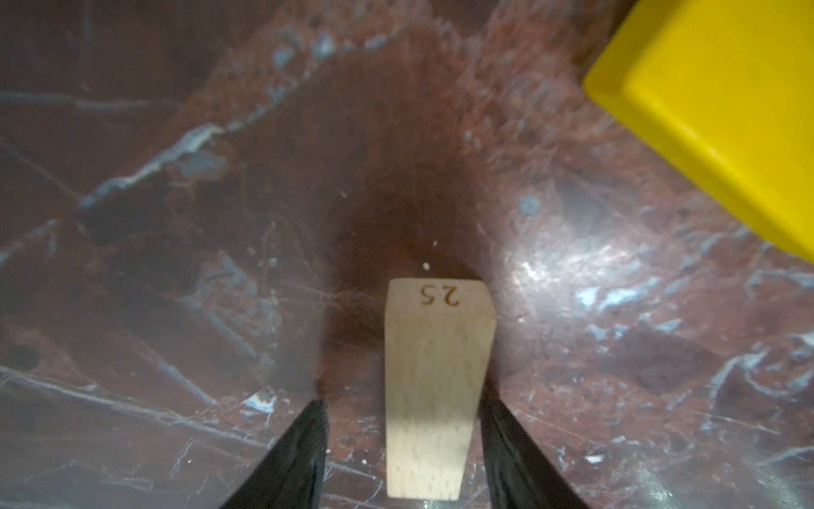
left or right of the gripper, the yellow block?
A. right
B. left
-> A
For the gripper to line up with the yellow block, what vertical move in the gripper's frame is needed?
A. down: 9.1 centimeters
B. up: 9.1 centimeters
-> B
